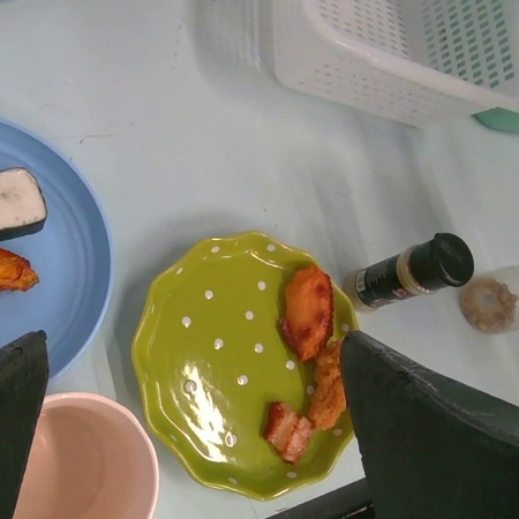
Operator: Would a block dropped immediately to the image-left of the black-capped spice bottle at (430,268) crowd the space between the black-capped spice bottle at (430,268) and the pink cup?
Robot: Yes
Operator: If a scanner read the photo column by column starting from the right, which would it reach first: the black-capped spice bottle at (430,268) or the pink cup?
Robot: The black-capped spice bottle
